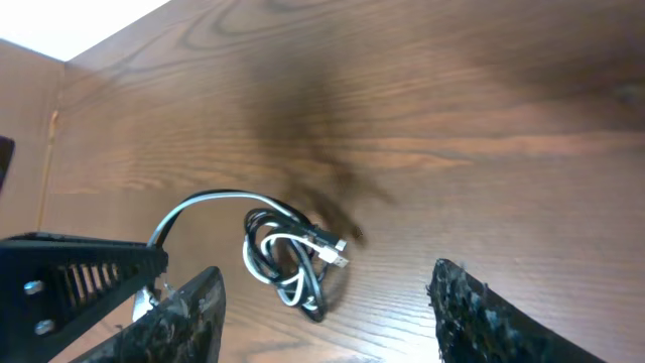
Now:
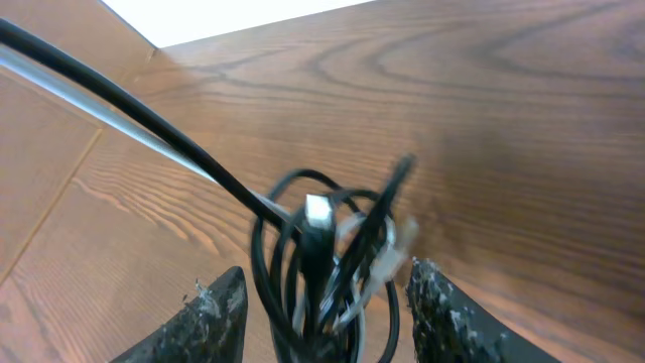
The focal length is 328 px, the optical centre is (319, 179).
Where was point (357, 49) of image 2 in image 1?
[206, 20]
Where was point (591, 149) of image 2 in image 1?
[322, 47]
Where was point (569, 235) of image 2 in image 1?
[318, 96]
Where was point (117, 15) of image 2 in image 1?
[16, 44]
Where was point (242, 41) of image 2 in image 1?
[131, 36]
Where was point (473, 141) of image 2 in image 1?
[275, 62]
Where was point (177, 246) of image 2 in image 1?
[141, 195]
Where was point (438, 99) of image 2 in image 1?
[255, 41]
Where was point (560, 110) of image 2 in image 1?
[309, 28]
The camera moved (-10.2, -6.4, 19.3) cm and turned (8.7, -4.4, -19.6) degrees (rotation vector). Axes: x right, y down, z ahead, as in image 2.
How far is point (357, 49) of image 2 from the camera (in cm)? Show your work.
In image 1: (206, 20)
Lens distortion: small
Corrected for the turn = (206, 20) rotated by (-8.7, 4.4, 19.6) degrees = (286, 57)
Parallax in x = 286 − 357 = -71 px
Pixels from centre = 286 − 319 = -33 px
Depth = (focal length × move right − pixels from centre × move ahead) ÷ parallax = (328 × (-10.2) − (-33) × 19.3) ÷ (-71) = (-3345.6 − (-636.9)) ÷ (-71) = -2708.7 ÷ (-71) = 38.2 cm
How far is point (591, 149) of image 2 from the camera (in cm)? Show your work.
In image 1: (322, 47)
Lens distortion: small
Corrected for the turn = (322, 47) rotated by (-8.7, 4.4, 19.6) degrees = (380, 113)
Parallax in x = 380 − 591 = -211 px
Pixels from centre = 380 − 319 = 61 px
Depth = (focal length × move right − pixels from centre × move ahead) ÷ parallax = (328 × (-10.2) − 61 × 19.3) ÷ (-211) = (-3345.6 − 1177.3) ÷ (-211) = -4522.9 ÷ (-211) = 21.4 cm
